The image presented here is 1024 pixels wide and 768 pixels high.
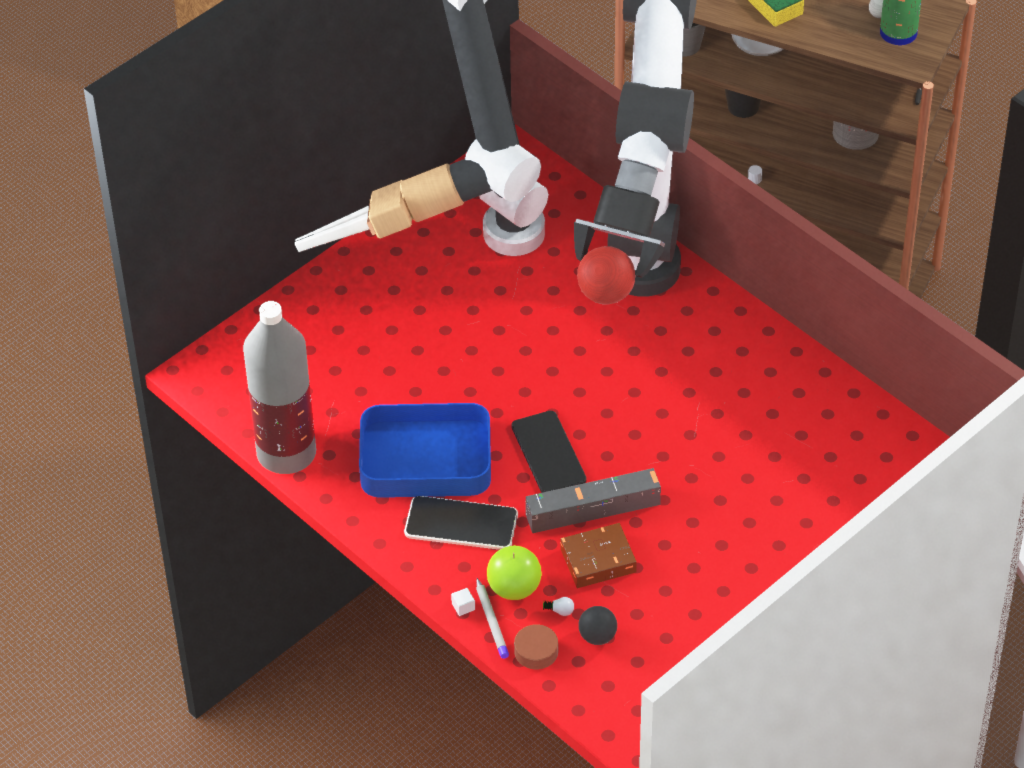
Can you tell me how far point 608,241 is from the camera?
461.9 cm

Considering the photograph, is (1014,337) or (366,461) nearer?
(366,461)

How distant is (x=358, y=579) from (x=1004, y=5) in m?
1.996

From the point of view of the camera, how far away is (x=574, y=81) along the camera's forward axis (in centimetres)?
472.0

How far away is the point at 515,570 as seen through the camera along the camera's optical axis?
426.3 centimetres

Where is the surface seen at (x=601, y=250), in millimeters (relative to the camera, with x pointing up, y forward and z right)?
(186, 4267, 125)

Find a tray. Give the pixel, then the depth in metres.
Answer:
(425, 450), 4.487 metres

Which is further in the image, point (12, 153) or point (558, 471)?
point (12, 153)

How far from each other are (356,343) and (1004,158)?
4.017 ft

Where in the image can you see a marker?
(492, 620)

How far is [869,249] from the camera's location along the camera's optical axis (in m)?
5.761

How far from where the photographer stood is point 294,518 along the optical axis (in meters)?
5.136

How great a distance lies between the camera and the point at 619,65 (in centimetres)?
554.1

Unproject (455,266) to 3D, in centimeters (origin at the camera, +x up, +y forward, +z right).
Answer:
(18.1, 472.7, -8.7)

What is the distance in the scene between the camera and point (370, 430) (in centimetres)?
451.3

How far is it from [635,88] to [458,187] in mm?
283

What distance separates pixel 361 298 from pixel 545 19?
6.077 ft

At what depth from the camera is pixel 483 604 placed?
4296mm
